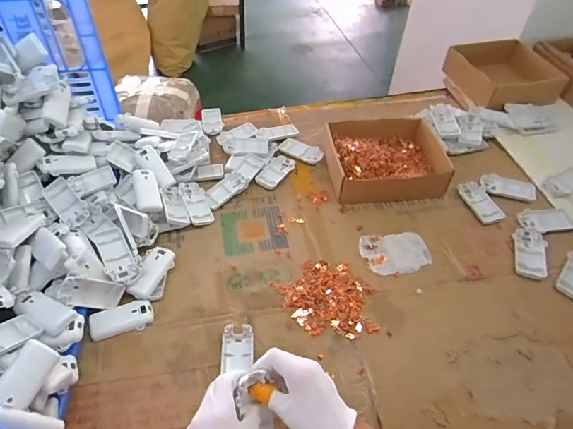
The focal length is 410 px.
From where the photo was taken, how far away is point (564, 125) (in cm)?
87.5

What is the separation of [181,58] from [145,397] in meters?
1.95

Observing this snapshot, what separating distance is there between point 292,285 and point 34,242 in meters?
0.41

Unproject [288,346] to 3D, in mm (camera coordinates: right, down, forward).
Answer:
(2, 194, 597)

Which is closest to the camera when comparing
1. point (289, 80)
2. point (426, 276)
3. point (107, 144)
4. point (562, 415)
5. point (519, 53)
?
point (562, 415)

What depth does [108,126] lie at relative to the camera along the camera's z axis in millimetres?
797

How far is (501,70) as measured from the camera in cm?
113.0

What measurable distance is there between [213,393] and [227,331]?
169 millimetres

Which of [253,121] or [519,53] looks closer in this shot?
[253,121]

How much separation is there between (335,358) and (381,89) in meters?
1.81

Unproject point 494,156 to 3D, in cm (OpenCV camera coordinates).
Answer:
(42.1, -11.8, 86.9)

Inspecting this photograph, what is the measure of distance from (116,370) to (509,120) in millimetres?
898

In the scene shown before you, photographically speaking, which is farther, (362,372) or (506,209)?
(506,209)

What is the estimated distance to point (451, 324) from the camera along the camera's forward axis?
0.62 metres

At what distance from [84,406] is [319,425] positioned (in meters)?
0.32

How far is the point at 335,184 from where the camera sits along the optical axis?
2.640 feet

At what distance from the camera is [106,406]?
0.53m

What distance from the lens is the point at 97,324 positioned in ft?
1.93

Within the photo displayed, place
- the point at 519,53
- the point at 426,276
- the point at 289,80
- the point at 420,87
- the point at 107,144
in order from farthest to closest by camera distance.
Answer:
the point at 289,80
the point at 420,87
the point at 519,53
the point at 107,144
the point at 426,276

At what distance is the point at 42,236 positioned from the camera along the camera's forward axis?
1.946 feet

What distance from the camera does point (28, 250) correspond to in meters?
0.59

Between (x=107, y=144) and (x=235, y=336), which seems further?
(x=107, y=144)

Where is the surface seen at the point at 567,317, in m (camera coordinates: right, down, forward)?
(0.421, 0.155, 0.650)
